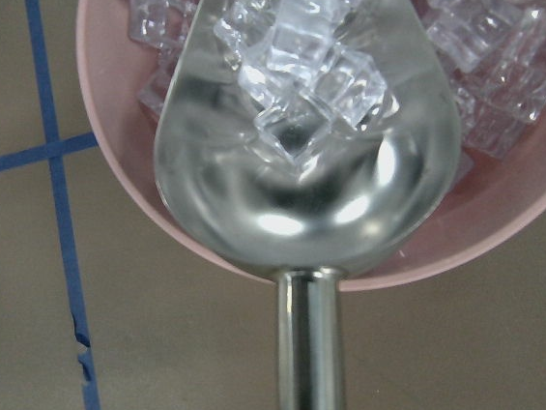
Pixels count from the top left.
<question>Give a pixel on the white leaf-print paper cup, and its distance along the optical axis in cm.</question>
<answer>I can't find the white leaf-print paper cup in this picture.</answer>
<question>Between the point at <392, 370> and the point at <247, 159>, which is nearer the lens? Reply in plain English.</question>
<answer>Comparing how far the point at <247, 159> and the point at <392, 370> are from the camera, the nearer is the point at <247, 159>.</answer>
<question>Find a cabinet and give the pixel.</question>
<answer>I don't see any cabinet in this image.</answer>
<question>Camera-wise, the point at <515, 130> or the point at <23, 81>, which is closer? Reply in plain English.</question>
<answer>Between the point at <23, 81> and the point at <515, 130>, the nearer to the camera turns out to be the point at <515, 130>.</answer>
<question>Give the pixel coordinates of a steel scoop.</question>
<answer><302, 183></answer>
